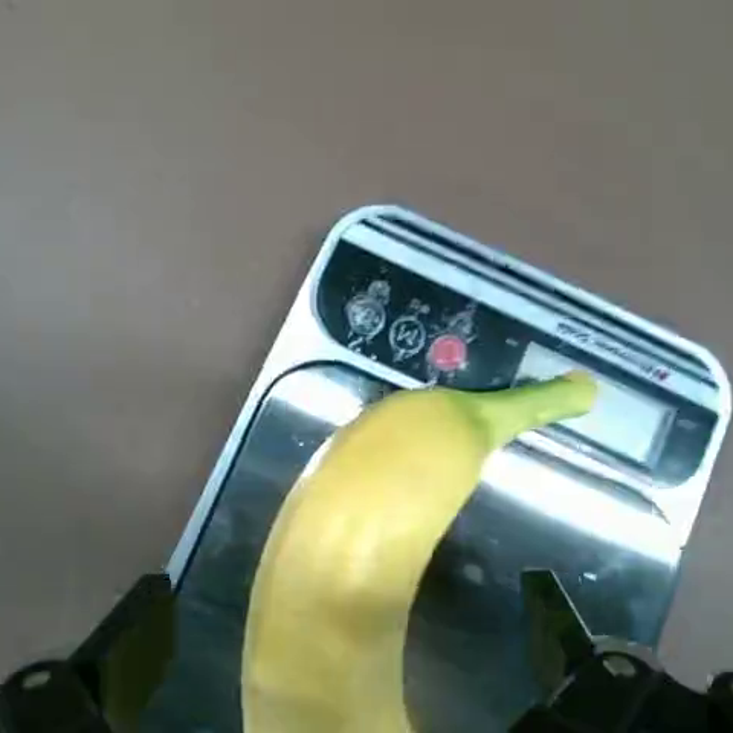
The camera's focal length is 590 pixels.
What is the lateral distance, with direction, from the gripper tips to the scale at x=536, y=367?
(A) 6cm to the left
(B) 6cm to the right
=> B
Which way and how far, on each of its three axes, should the hand travel to reach the yellow banana at x=370, y=536 in cm? Round it.
=> 1cm to the right, then 2cm up, then 2cm back
wrist view, how much up or down to line the jaws with the scale at x=536, y=367?
(A) 5cm down
(B) 5cm up
=> B
